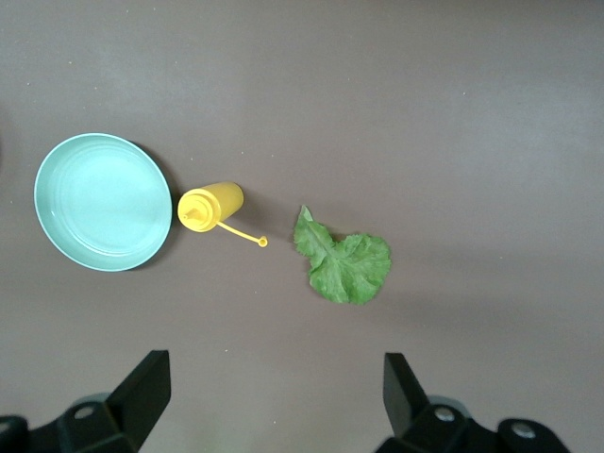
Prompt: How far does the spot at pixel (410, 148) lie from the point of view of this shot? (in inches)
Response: 20.3 in

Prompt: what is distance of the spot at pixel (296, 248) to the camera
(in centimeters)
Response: 54.0 cm

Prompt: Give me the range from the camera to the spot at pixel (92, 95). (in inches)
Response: 20.1 in

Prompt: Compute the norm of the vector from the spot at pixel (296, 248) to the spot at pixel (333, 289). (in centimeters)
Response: 8.1 cm

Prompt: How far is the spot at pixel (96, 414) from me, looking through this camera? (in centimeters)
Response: 10.5 cm

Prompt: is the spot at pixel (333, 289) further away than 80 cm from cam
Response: no

